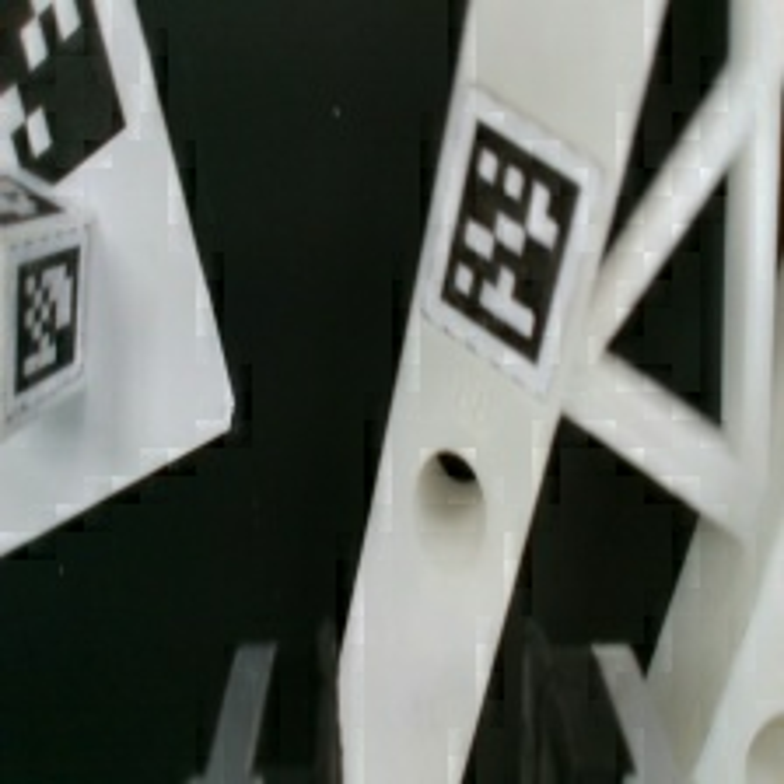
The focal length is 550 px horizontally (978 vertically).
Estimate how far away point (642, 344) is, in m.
0.130
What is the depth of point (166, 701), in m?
0.176
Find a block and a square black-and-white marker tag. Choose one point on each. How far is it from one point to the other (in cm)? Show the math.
Block: at (43, 243), depth ≈ 14.0 cm
Square black-and-white marker tag: at (509, 250), depth ≈ 10.4 cm
Offset across the image ≈ 11.1 cm
Depth offset = 14.0 - 10.4 = 3.6 cm
Distance = √(offset across the image² + depth offset²) = √(11.1² + 3.6²) = 11.7 cm
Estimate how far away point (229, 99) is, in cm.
14.1
